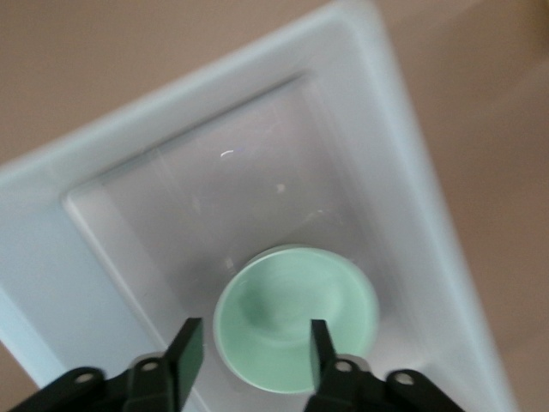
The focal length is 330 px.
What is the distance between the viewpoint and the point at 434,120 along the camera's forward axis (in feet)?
0.888

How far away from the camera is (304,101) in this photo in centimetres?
25.7

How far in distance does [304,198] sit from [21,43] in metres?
0.231

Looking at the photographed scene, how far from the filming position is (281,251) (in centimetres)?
27.3

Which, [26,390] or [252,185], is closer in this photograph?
[252,185]

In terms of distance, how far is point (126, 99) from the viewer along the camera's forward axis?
0.801 feet

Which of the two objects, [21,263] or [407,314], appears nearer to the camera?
[21,263]

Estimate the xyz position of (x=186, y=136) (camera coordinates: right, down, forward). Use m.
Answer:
(-0.069, -0.056, 0.254)

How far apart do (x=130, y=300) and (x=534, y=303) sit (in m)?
0.380

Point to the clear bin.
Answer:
[403, 163]

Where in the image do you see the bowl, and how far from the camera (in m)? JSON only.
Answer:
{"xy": [296, 313], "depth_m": 0.296}

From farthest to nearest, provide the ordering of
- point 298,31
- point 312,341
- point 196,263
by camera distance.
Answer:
point 196,263
point 298,31
point 312,341

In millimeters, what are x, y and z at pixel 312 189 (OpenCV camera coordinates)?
(29, -17, 274)

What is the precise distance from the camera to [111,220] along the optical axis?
0.263 meters

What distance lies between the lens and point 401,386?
10.2cm

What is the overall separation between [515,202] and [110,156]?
33.9cm

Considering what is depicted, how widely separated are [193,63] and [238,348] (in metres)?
0.228

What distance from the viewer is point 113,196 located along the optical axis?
0.850ft

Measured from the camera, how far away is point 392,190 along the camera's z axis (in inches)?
11.05
